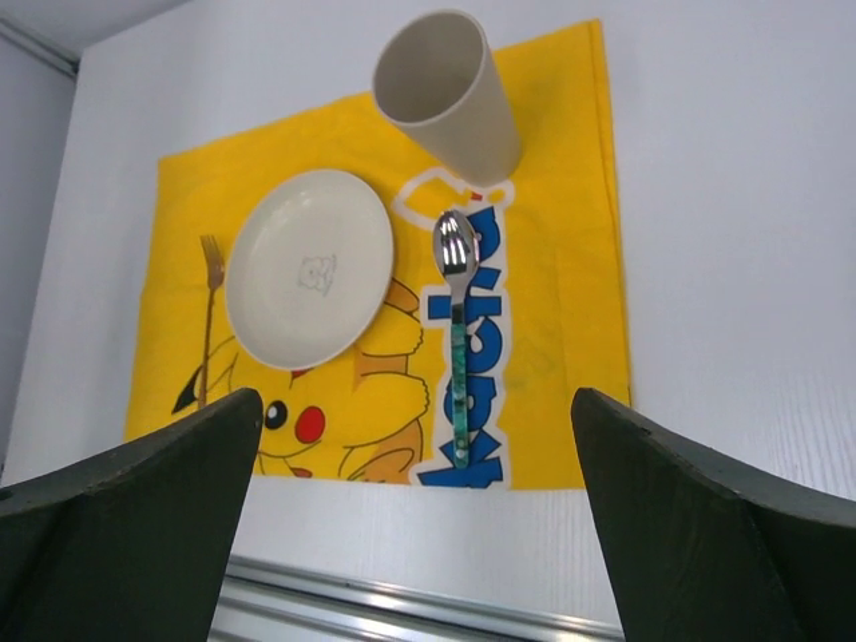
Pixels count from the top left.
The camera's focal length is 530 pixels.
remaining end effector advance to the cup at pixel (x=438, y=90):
33.1 cm
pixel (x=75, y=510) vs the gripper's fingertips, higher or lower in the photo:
lower
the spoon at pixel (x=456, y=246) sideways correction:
2.9 cm to the right
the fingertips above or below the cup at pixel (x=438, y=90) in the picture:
below
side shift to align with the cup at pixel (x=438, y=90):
1.3 cm to the right
